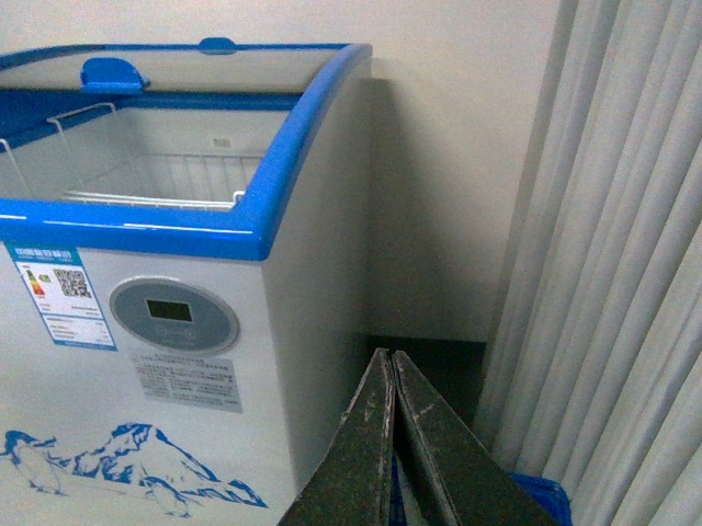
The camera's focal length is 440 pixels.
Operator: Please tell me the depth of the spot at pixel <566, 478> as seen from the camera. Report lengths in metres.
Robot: 0.628 m
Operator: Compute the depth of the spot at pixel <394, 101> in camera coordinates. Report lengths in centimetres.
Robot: 80.1 cm
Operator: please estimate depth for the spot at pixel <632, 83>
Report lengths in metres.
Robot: 0.461 m
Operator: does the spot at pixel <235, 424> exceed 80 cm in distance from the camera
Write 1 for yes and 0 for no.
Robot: 0
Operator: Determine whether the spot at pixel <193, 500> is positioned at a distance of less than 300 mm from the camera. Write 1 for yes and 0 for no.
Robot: 0
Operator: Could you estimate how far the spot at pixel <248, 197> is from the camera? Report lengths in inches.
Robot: 12.8 in
